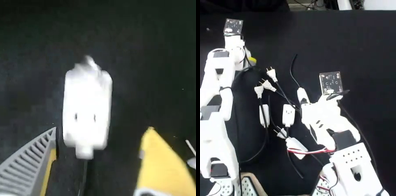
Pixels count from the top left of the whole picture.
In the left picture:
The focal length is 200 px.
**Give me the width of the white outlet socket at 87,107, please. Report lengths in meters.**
Around 0.030 meters, I'd say.

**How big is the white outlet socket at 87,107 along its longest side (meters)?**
Around 0.072 meters, longest side.

